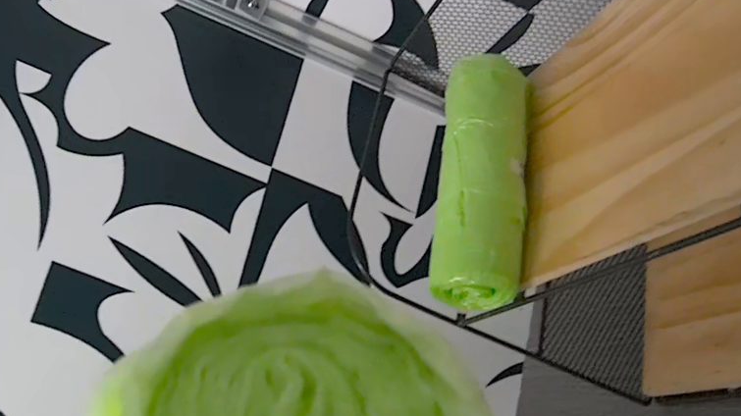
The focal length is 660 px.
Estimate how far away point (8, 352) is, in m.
0.60
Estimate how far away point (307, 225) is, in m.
0.69
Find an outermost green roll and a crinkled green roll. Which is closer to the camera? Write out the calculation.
Outermost green roll: at (482, 150), depth ≈ 38.8 cm
Crinkled green roll: at (298, 408), depth ≈ 7.7 cm
Comparison: 7.7 < 38.8
Answer: crinkled green roll
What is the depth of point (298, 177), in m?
0.70
